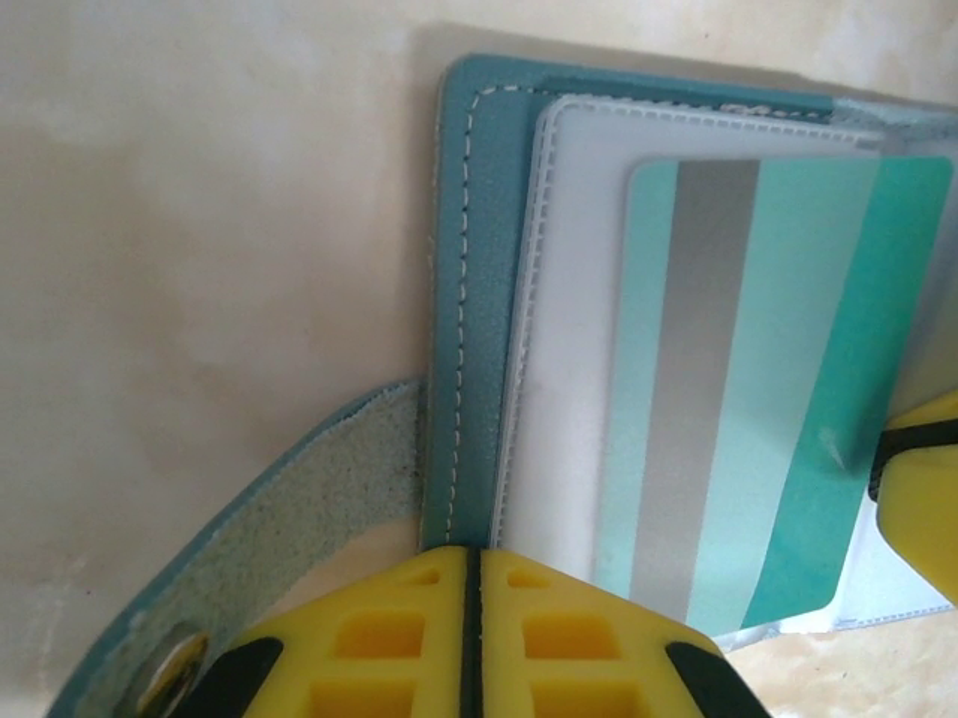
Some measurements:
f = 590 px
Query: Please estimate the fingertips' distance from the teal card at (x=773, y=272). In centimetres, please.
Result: 6.5
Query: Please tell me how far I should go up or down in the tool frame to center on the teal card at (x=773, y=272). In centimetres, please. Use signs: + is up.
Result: 4.6
